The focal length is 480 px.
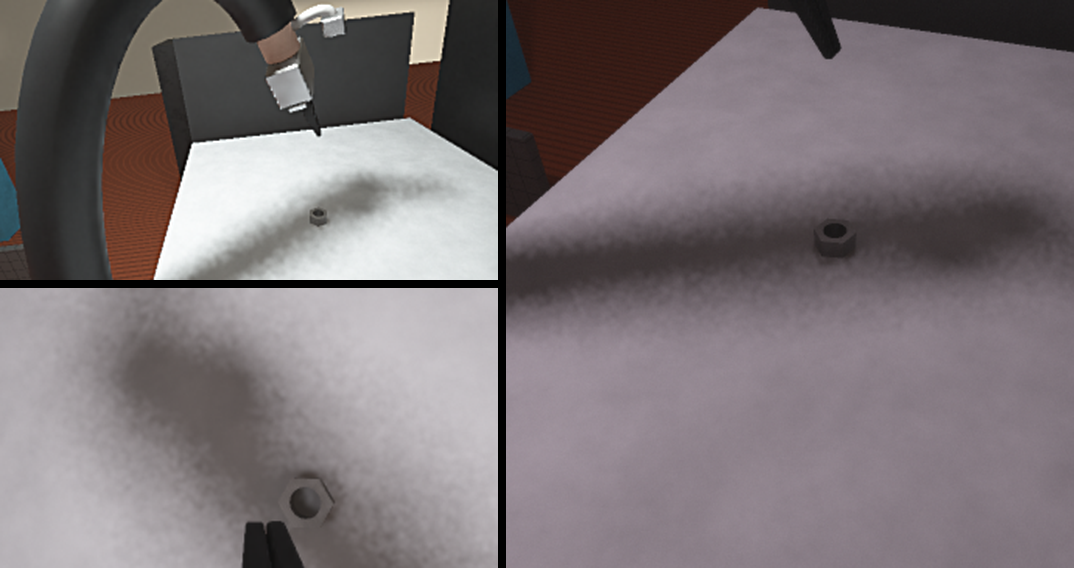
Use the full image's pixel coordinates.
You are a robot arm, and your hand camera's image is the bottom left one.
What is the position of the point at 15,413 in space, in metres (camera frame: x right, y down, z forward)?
(-0.203, -0.013, 0.405)

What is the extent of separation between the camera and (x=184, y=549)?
360mm

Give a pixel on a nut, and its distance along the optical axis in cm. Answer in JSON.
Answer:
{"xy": [291, 509], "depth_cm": 32.9}

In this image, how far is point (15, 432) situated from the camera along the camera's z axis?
403 millimetres

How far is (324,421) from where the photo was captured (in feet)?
1.12

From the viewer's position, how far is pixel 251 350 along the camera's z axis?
0.36 m

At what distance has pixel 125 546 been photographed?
371 mm

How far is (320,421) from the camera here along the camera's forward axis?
342mm

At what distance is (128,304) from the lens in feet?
1.27

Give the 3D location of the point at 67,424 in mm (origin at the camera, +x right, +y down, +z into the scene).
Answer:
(-152, -4, 392)

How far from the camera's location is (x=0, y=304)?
41.7cm
